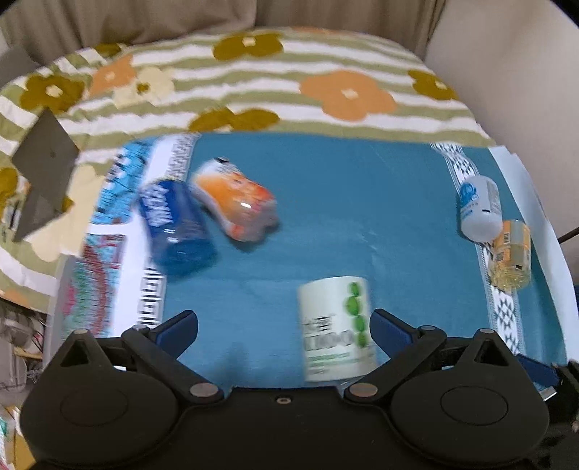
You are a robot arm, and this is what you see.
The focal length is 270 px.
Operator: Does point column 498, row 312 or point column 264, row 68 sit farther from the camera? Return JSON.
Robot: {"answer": "point column 264, row 68"}
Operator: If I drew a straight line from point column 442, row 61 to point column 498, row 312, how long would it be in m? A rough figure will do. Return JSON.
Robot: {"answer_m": 1.27}
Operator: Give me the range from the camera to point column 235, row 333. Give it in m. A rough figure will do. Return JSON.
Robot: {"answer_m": 0.26}
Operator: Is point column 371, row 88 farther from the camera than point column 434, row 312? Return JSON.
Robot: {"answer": true}
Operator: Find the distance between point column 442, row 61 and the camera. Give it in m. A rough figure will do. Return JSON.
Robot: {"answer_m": 0.89}
